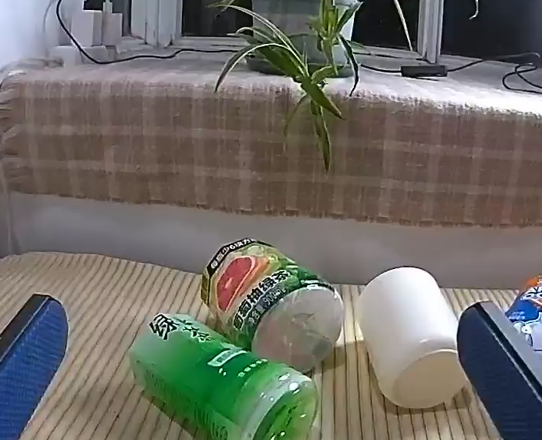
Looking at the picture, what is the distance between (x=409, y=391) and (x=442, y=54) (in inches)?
42.76

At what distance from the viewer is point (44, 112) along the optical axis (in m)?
0.471

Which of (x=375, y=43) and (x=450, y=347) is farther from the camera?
(x=375, y=43)

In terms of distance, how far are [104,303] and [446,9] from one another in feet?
3.712

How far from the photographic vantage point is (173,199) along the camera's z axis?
50.3cm

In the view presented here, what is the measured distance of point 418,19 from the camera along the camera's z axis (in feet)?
3.737

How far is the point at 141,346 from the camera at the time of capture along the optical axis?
1.010 feet

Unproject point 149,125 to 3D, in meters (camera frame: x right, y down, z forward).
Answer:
(-0.125, -0.096, 0.472)

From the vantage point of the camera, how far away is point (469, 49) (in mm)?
1159

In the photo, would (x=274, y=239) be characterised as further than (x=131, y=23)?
No

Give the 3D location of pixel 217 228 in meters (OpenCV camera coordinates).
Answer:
(-0.059, 0.009, 0.516)

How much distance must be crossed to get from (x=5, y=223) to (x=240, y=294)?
360 mm

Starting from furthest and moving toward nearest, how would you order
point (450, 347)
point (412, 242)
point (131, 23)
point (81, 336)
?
point (131, 23) → point (412, 242) → point (81, 336) → point (450, 347)

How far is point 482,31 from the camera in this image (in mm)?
1138

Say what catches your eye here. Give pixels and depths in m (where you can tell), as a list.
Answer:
- potted plant (306, 13)
- green clear cup (229, 387)
- white cup (414, 337): 0.308 m
- grapefruit-label cup (275, 302): 0.321 m
- window ledge (356, 144)
- blue cup (541, 310): 0.337 m

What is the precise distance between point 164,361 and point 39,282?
230 mm

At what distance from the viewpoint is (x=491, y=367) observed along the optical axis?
8.9 centimetres

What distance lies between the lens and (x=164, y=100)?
46.3 centimetres
